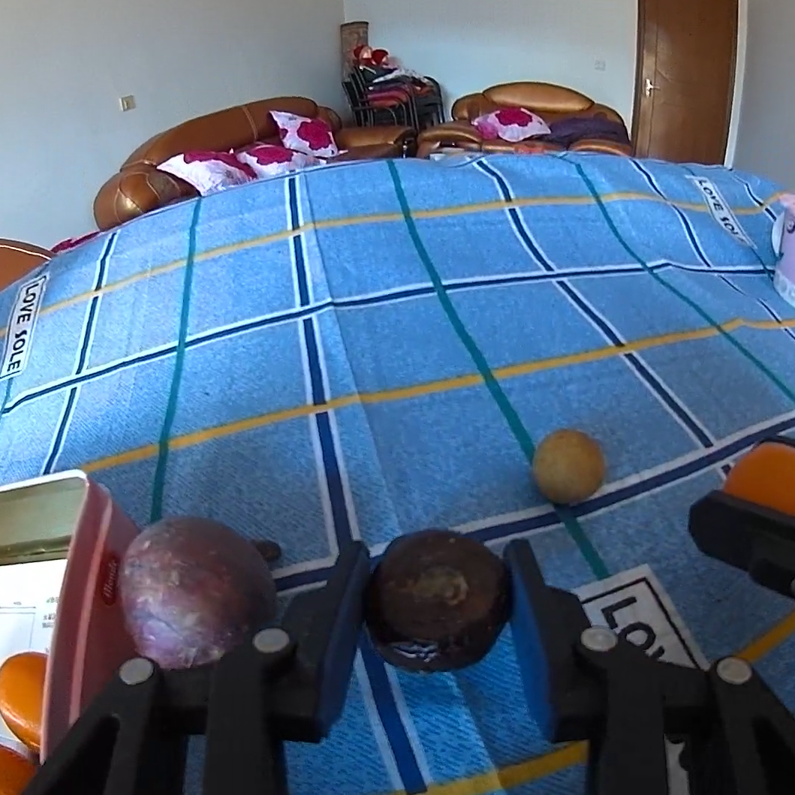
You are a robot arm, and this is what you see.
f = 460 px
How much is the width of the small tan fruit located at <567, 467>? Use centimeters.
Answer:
2.7 cm
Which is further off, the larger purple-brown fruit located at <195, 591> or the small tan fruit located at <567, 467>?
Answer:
The small tan fruit
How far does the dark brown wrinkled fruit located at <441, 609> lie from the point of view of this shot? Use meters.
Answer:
0.100 m
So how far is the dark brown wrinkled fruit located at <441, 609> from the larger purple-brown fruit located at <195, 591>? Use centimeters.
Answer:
6.0 cm
